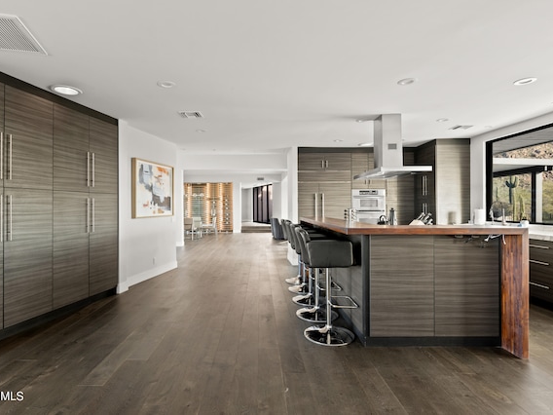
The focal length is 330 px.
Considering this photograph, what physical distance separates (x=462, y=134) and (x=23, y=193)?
6.61 meters

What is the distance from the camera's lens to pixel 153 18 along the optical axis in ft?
7.19

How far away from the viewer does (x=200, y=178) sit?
13.2 m

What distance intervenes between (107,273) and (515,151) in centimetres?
654

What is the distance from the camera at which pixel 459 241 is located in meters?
3.05

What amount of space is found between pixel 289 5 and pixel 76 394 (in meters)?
2.86

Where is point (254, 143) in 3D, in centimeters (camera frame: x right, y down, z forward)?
(-46, -130, 681)

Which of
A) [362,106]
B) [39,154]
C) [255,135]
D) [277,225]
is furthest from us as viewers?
[277,225]

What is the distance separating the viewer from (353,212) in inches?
165

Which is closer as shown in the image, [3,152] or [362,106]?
[3,152]

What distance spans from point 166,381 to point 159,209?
393cm

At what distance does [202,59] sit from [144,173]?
3112mm

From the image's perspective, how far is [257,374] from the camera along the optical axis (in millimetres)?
2457

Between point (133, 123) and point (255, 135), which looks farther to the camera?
point (255, 135)

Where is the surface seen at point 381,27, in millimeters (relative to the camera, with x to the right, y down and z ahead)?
(731, -1260, 2364)

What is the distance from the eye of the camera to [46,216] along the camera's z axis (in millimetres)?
3523

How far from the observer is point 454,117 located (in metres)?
4.85

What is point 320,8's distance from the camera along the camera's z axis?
2.11 m

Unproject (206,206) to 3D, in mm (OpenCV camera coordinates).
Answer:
(-2917, -60, 13809)

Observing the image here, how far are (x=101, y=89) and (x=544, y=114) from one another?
5679 millimetres

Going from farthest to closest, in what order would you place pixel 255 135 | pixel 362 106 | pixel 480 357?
pixel 255 135 > pixel 362 106 > pixel 480 357

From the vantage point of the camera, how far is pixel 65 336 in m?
3.14
